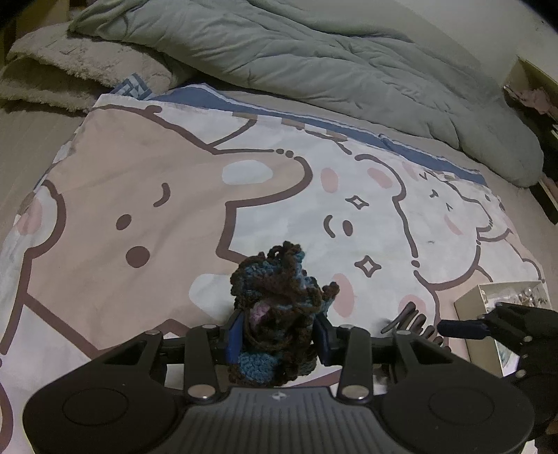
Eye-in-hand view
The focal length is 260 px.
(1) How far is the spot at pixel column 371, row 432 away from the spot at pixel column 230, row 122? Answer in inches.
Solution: 16.1
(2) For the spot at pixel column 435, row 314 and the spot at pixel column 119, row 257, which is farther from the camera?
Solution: spot at pixel column 435, row 314
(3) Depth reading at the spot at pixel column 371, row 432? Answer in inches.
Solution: 1.8
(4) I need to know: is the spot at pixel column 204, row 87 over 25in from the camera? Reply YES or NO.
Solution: NO.
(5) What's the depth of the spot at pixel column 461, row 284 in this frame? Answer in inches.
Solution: 12.8
